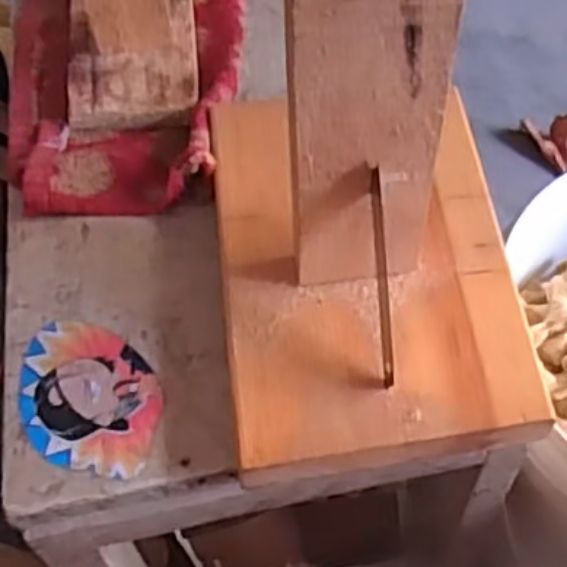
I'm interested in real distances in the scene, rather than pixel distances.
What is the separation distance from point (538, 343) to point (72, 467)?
0.346m

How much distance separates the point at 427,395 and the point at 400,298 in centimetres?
5.3

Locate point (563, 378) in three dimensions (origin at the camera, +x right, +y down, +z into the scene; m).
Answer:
(0.192, 0.065, 0.575)

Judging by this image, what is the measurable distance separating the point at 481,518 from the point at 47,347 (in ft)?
0.878

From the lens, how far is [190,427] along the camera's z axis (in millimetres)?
401

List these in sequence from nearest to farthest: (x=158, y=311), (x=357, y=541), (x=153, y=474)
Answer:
(x=153, y=474) < (x=158, y=311) < (x=357, y=541)

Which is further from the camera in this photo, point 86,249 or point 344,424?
point 86,249

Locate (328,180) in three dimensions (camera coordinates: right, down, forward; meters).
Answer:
(0.018, -0.042, 0.344)

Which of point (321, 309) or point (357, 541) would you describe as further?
point (357, 541)

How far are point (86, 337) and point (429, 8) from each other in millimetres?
236

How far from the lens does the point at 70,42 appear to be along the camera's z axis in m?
0.510

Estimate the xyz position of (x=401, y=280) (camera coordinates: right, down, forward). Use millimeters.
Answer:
(57, -1, 409)

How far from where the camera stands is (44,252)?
45.4 centimetres

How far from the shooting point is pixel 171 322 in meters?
0.433

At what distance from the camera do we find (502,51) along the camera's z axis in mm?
1153

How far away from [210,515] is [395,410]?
0.114m

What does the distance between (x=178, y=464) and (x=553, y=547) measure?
0.310 m

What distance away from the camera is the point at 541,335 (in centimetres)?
59.8

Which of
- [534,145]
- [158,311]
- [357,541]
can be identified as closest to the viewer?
[158,311]

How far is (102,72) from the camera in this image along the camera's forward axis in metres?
0.496

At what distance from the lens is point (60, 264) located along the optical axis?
449 millimetres

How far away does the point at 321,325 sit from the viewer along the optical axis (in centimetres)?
39.6

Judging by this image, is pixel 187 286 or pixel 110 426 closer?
pixel 110 426
